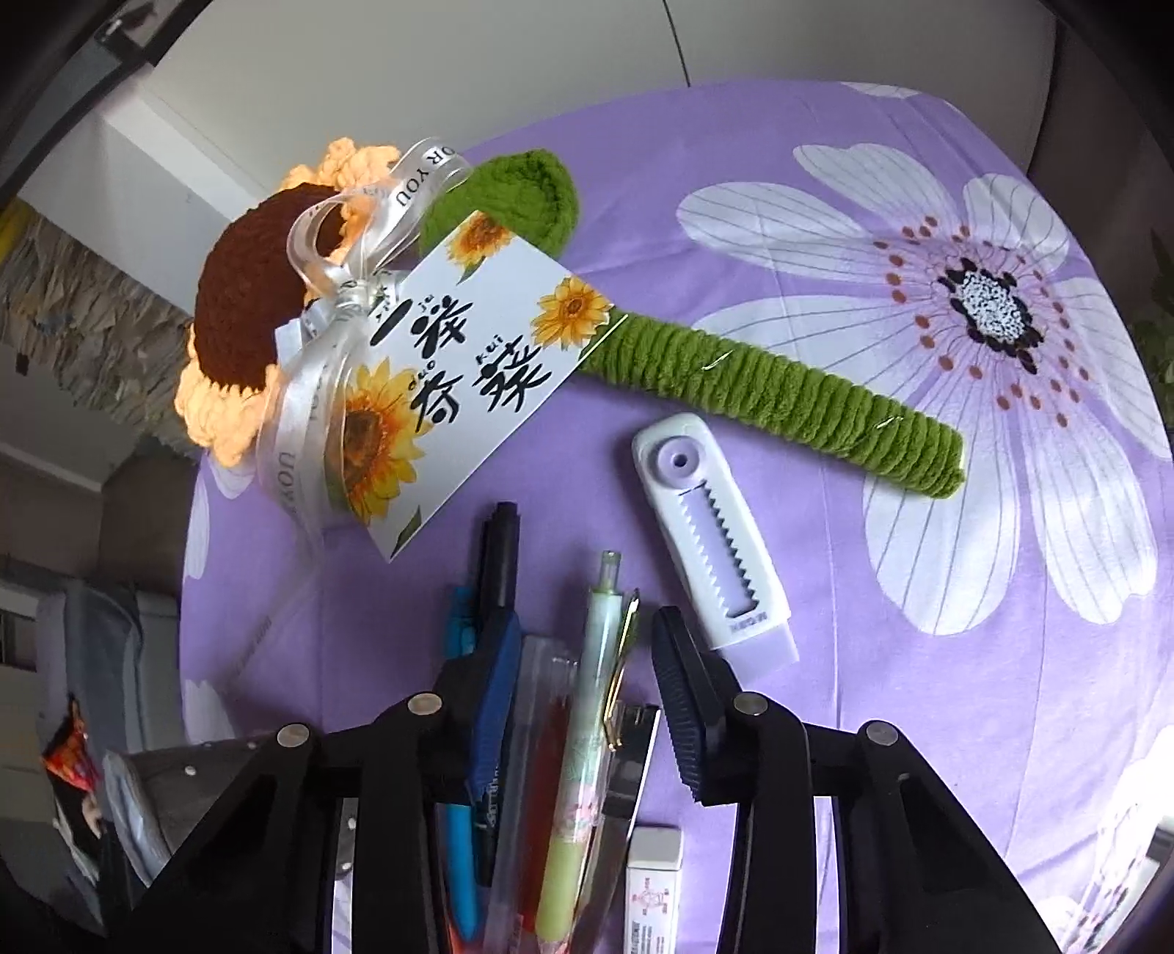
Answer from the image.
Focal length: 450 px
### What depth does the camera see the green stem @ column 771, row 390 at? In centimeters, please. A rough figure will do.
approx. 11 cm

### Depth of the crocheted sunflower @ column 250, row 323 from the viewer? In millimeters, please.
approx. 163 mm

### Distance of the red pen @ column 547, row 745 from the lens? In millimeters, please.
approx. 122 mm

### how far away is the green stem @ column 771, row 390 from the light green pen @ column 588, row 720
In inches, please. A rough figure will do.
approx. 4 in

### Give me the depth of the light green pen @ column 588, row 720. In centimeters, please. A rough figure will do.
approx. 11 cm

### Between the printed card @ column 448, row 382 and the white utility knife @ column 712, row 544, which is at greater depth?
the printed card

